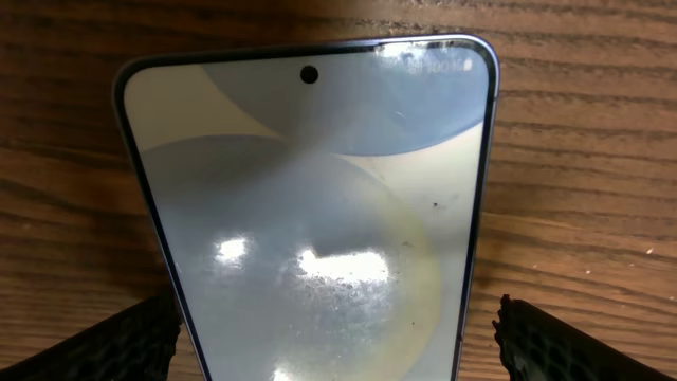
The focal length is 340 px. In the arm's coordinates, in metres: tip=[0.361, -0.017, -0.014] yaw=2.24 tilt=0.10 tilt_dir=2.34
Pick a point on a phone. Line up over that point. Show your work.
Phone: pixel (309, 147)
Going straight down, the gripper lands at: (335, 307)
Gap right in the picture ≈ -0.007 m
Gap up in the picture ≈ 0.048 m
Picture right, in the arm's axes = (cos(yaw), sin(yaw)) = (cos(2.24), sin(2.24)) = (-0.620, 0.784)
Picture up, in the arm's axes = (-sin(yaw), cos(yaw)) = (-0.784, -0.620)
Move = gap right × picture right + gap up × picture up = -0.007 × (-0.620, 0.784) + 0.048 × (-0.784, -0.620) = (-0.033, -0.035) m
Target = tip + move = (0.361, -0.017) + (-0.033, -0.035) = (0.328, -0.052) m
Distance to move = √((-0.033)² + (-0.035)²) = 0.048 m
Lined up to begin with (within 0.02 m)? 0.048 ≥ 0.02, so no
